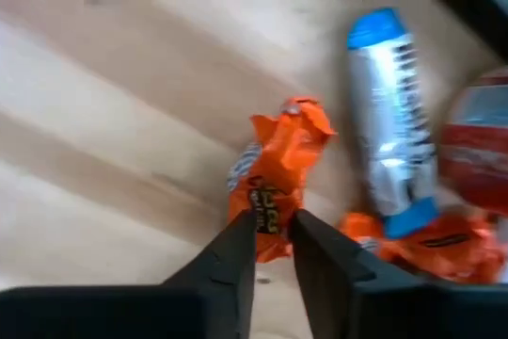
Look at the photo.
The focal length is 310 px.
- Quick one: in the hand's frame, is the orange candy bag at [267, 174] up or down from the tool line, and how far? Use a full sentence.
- To line the gripper up with the orange candy bag at [267, 174] in its own frame, it must move 1.9 cm up.
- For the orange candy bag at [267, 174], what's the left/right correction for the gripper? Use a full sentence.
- The side offset from the fingertips to the orange candy bag at [267, 174] works out to 0.4 cm to the left.
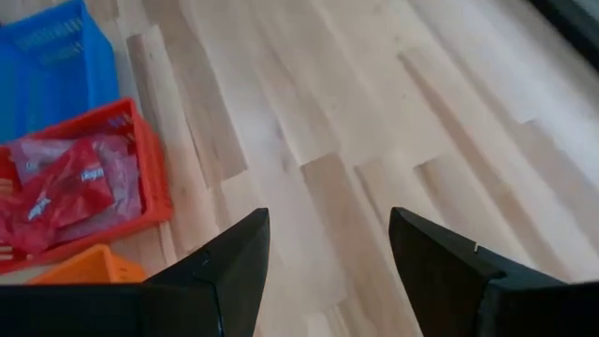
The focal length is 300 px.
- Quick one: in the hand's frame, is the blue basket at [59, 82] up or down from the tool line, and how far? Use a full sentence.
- To line the gripper up with the blue basket in its own frame, it must move 2.7 cm up.
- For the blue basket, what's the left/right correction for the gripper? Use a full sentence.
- The side offset from the fingertips to the blue basket works out to 30.7 cm to the left.
